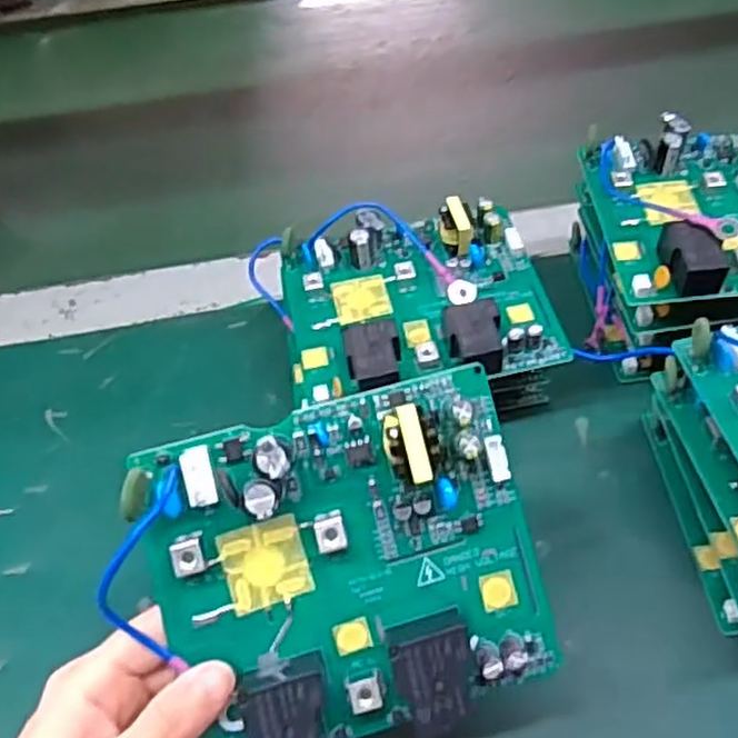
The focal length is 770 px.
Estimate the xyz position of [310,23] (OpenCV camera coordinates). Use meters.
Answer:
(-0.056, -0.329, 0.714)

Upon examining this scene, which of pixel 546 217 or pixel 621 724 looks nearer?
pixel 621 724

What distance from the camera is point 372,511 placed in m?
0.283

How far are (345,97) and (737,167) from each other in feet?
1.130

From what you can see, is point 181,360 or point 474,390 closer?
point 474,390

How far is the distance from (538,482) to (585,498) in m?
0.024

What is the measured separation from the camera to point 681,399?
1.133 feet

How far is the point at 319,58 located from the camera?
67.3cm

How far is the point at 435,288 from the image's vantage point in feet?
1.333

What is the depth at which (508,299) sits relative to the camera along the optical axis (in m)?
0.396

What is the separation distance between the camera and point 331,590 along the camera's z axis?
11.10 inches

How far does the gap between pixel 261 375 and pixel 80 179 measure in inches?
9.75

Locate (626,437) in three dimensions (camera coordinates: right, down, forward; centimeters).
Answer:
(13.4, 3.5, 39.7)

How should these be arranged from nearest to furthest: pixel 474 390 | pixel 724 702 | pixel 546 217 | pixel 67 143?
pixel 474 390 < pixel 724 702 < pixel 546 217 < pixel 67 143

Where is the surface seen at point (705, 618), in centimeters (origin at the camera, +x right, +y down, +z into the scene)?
(14.7, 10.8, 33.9)

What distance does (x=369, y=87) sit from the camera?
0.642 meters

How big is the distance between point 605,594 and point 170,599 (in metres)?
0.192

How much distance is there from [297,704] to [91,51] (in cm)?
67.3

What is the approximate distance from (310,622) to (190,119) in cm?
46.9

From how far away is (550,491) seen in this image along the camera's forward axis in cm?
38.7

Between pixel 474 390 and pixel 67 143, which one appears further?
pixel 67 143

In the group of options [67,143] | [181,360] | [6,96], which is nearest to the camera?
[181,360]

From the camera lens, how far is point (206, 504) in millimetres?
276
